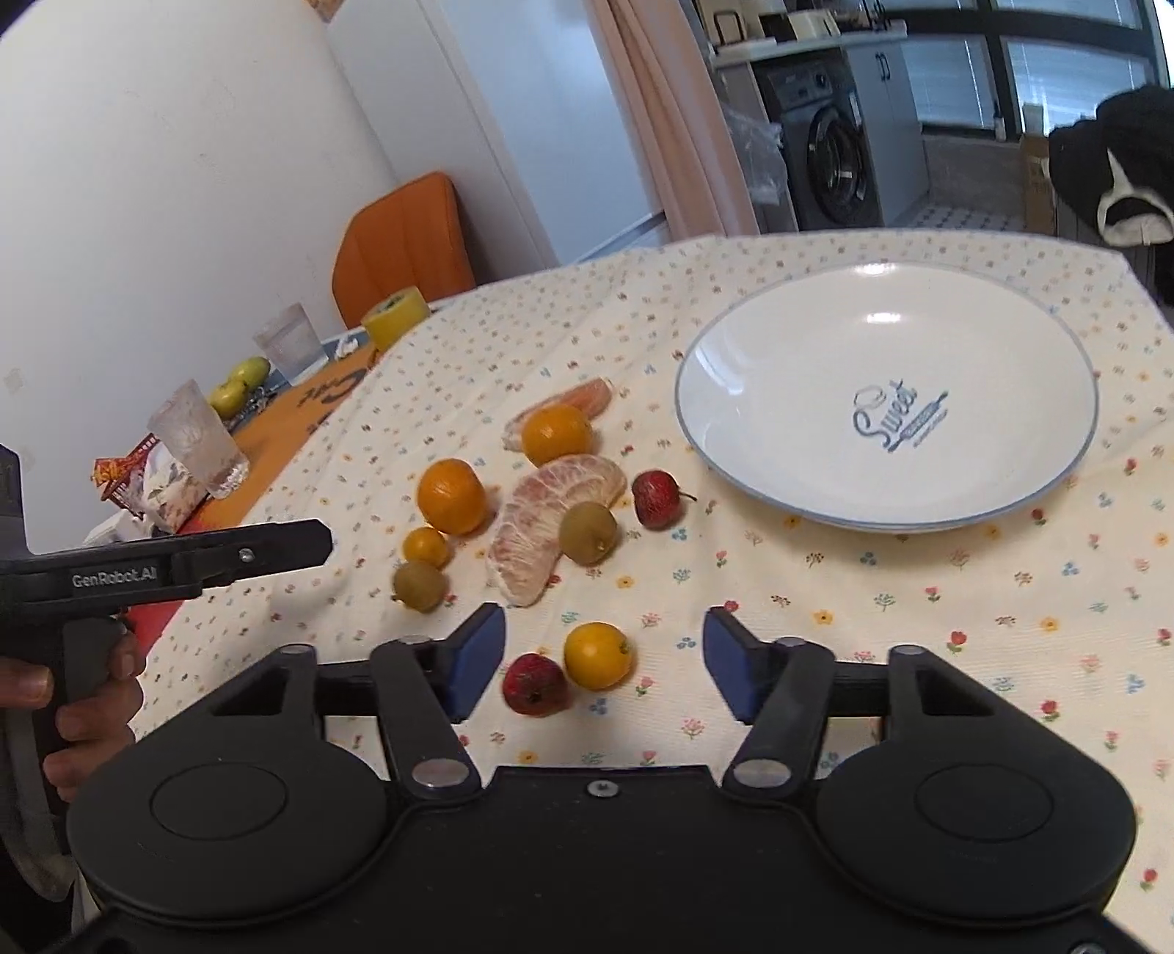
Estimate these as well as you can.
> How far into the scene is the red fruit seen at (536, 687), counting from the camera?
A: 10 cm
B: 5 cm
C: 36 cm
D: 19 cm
D: 19 cm
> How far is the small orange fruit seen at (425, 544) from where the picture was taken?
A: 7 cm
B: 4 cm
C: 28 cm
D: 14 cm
C: 28 cm
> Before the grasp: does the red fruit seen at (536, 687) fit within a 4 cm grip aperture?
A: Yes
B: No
A: Yes
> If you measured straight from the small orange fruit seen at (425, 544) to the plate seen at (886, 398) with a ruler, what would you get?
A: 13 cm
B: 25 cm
B: 25 cm
